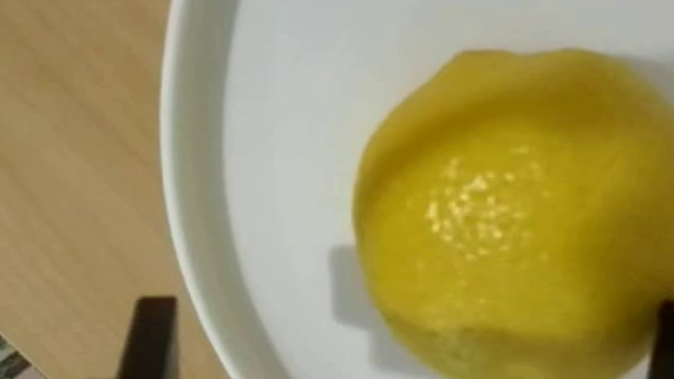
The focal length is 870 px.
Prompt: So how far away from us is pixel (192,267) in this picture (cm)?
Response: 19.1cm

Prompt: how far between pixel (371,78) and pixel (283,43)
Answer in cm.
Response: 2.1cm

Prompt: Which object has the greater depth, pixel (464,89) or pixel (154,195)?
Response: pixel (154,195)

